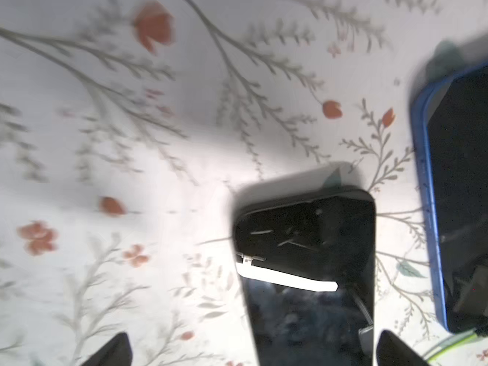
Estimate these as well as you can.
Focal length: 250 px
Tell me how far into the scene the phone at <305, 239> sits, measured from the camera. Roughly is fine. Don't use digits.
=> five inches
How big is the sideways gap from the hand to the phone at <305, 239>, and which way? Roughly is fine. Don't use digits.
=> one inch right
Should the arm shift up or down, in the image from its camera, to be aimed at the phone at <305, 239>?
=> up
